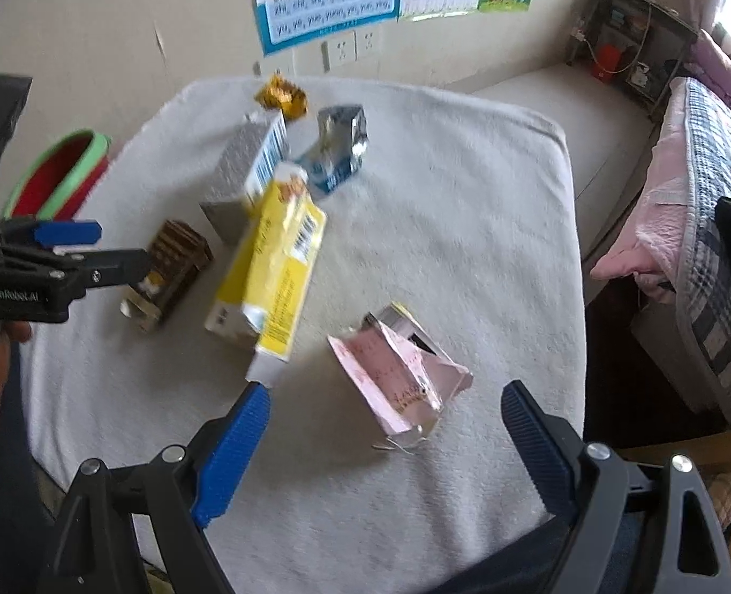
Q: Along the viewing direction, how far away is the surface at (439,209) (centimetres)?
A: 26.0 centimetres
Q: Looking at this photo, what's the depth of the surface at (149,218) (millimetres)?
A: 266 millimetres
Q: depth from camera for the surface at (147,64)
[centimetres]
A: 36.7 centimetres
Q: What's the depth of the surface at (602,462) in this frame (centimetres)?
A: 5.8 centimetres
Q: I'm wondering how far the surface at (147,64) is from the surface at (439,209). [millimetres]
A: 565 millimetres
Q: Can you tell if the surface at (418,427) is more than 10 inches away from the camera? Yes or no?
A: No
